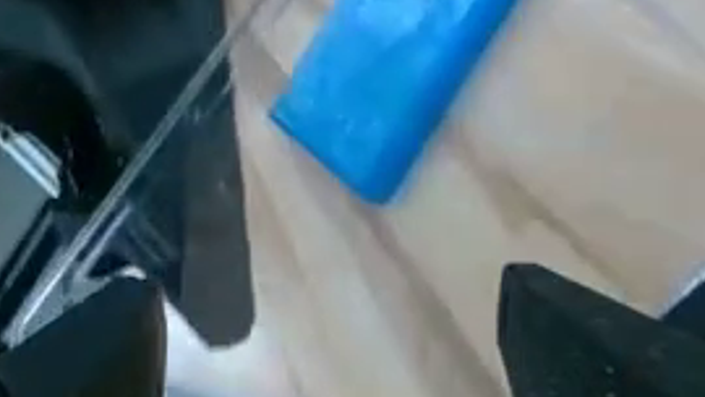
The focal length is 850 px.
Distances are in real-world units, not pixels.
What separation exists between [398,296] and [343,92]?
0.117 meters

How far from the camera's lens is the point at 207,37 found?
188 millimetres

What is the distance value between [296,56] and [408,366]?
0.251 m

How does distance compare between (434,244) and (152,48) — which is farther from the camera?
(434,244)

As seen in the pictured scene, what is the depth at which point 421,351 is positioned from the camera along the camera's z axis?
299 millimetres

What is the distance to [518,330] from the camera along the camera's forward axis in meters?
0.105

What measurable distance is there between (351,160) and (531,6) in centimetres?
9.6

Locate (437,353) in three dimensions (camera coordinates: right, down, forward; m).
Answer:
(0.027, 0.051, 0.291)

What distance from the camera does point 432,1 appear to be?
1.217 ft

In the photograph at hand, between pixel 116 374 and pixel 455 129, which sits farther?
pixel 455 129

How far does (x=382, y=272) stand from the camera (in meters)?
0.337

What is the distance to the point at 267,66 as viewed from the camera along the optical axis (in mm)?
532

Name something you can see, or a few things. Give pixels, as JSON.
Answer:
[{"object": "clear lid", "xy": [199, 202]}]

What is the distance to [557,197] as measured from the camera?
0.918ft

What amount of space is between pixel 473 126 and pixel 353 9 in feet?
0.419

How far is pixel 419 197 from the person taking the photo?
34.0cm

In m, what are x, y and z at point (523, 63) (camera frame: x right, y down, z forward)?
(0.063, -0.051, 0.324)

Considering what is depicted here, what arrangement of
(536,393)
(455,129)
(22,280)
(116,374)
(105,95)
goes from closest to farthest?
1. (116,374)
2. (536,393)
3. (105,95)
4. (455,129)
5. (22,280)
